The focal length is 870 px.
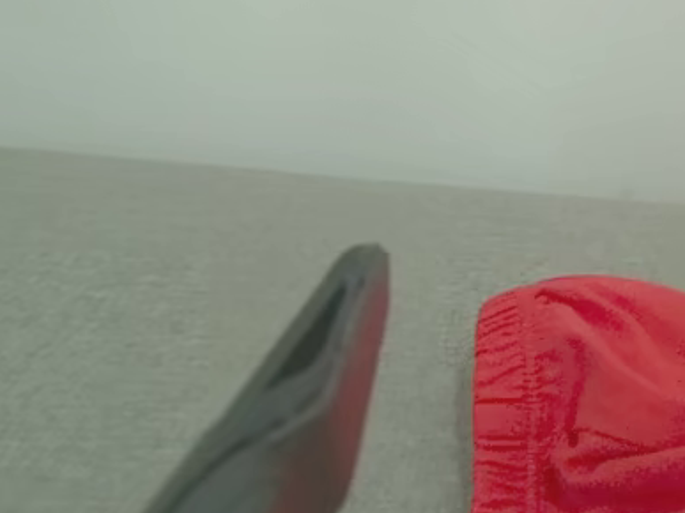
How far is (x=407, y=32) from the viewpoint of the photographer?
0.522 m

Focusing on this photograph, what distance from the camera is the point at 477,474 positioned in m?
0.217

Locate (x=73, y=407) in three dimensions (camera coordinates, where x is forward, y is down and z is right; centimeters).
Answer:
(26.4, 4.3, -7.4)

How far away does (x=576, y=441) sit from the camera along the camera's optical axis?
0.693ft

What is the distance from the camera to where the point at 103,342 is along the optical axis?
29.0 cm

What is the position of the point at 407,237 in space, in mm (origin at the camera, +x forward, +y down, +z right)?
(357, -8, 27)

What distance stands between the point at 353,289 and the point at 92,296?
0.750 feet

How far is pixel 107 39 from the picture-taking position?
54.3 cm

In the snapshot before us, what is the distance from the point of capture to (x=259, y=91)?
549 millimetres

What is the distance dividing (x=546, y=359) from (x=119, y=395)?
124 millimetres

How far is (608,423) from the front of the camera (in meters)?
0.208

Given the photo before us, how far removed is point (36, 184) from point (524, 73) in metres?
0.286

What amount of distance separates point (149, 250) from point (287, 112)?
0.234 metres

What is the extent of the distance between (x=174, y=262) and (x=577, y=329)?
16.0 cm

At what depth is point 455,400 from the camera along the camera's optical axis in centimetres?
26.5

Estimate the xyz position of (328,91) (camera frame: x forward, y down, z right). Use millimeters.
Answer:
(545, -103, -7)

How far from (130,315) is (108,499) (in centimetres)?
8.2

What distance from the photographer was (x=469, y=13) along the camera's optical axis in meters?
0.512
